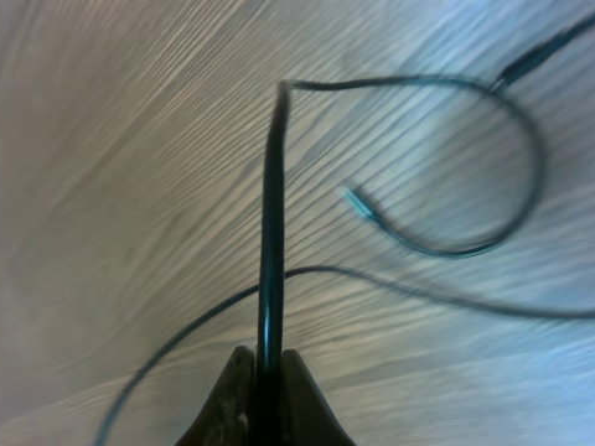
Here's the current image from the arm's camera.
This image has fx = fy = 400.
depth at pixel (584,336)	0.256 m
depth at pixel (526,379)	0.278 m
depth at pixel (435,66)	0.247 m
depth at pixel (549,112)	0.230 m
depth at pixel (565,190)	0.238 m
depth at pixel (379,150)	0.276 m
